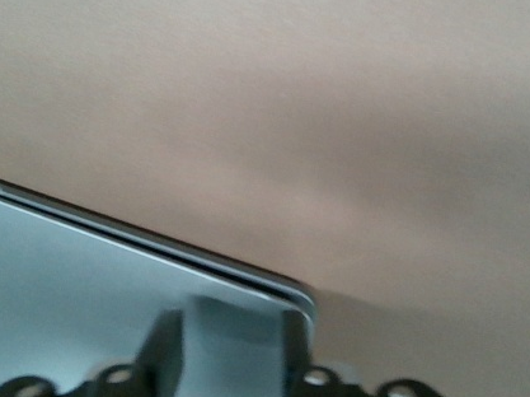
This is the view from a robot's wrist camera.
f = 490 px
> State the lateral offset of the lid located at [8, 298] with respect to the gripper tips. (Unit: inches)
Left: 3 inches
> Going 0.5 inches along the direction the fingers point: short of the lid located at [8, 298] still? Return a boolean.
True
